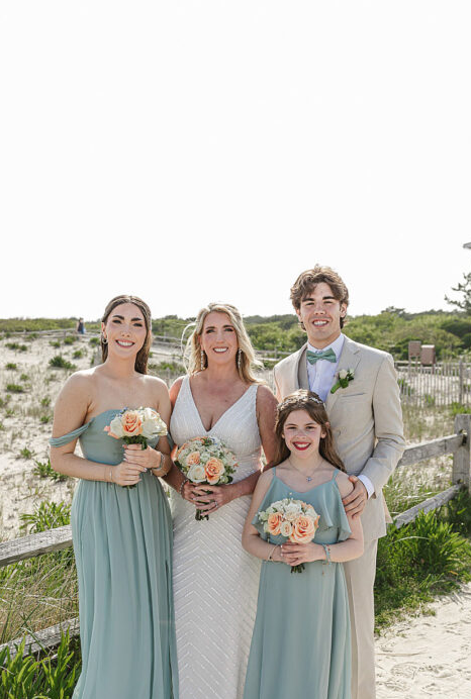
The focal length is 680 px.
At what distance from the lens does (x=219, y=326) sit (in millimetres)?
4056

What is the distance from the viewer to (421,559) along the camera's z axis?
733 cm

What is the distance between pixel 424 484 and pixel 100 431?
6314 mm

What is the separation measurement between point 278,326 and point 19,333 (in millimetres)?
24070

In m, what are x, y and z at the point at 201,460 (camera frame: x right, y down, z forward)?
(-0.18, 0.60, 3.65)

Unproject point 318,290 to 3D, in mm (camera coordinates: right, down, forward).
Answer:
(500, -351, 4160)

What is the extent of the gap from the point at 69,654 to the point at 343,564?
1931 mm

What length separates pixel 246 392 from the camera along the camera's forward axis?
4177 mm

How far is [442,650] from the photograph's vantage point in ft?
18.4

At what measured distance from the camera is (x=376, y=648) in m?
5.59

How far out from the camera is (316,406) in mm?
3925

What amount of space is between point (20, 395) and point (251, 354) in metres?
17.2

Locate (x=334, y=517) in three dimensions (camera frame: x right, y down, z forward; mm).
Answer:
(561, 961, 3852)

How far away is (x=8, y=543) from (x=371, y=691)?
2.50 metres

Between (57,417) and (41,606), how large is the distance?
75.1 inches

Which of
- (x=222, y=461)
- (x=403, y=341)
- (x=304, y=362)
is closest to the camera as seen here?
(x=222, y=461)

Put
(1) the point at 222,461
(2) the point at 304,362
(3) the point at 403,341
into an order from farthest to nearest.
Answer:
(3) the point at 403,341 → (2) the point at 304,362 → (1) the point at 222,461

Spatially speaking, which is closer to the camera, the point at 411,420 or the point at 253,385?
the point at 253,385

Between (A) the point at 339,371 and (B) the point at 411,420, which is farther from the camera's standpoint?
(B) the point at 411,420

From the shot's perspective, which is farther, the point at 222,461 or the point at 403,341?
the point at 403,341

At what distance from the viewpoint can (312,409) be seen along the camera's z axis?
12.8ft

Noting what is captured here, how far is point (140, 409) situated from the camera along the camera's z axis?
368 cm

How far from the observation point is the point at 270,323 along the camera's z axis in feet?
196
